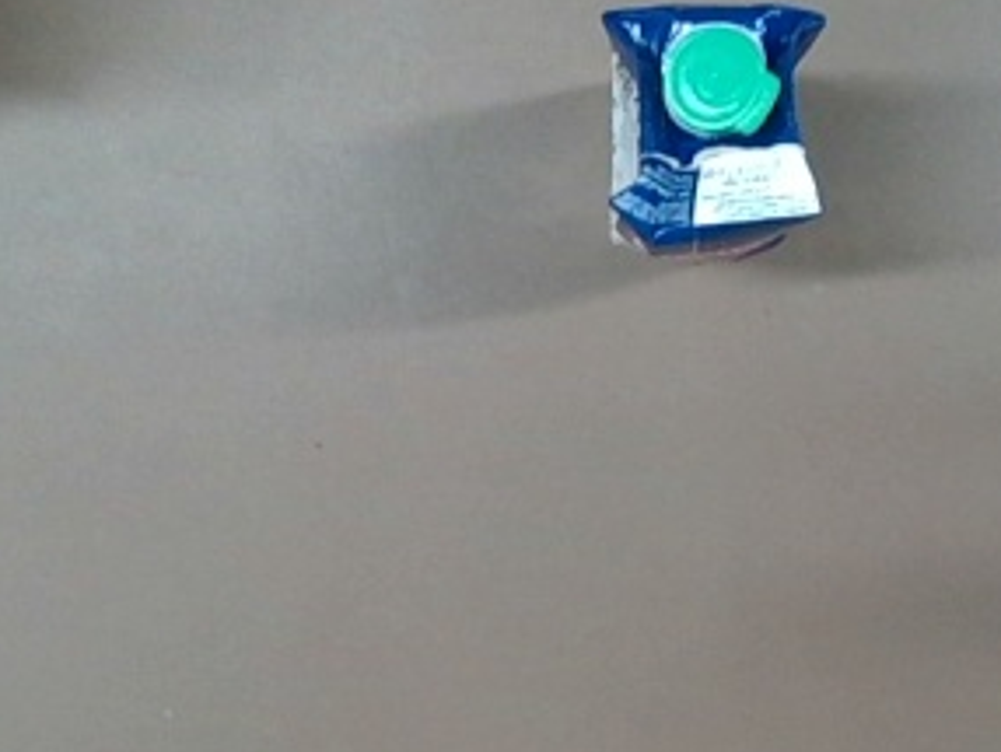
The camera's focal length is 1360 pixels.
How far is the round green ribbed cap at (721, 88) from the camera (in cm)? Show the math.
True size ≈ 3.3 cm
Endpoints: (721, 22), (721, 134)
Size in the image = 134 - 22 = 112 px
Distance from the camera = focal length · true size / size in the image = 1360 · 3.3 / 112 = 40.1 cm
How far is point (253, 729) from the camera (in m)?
0.67
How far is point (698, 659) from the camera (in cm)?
65.6
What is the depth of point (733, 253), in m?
0.60
